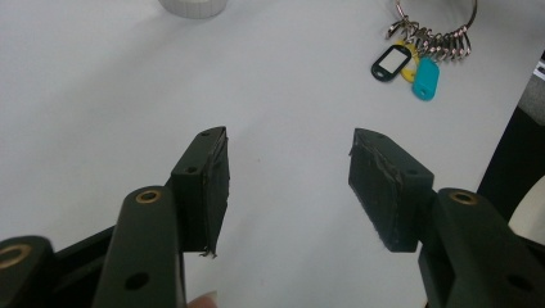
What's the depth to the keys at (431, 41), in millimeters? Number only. 264
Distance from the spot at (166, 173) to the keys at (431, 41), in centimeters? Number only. 26.4
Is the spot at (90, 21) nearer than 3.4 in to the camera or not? No
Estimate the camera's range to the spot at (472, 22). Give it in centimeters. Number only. 29.6
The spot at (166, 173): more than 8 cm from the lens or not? Yes
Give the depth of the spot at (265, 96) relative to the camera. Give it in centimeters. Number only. 21.2
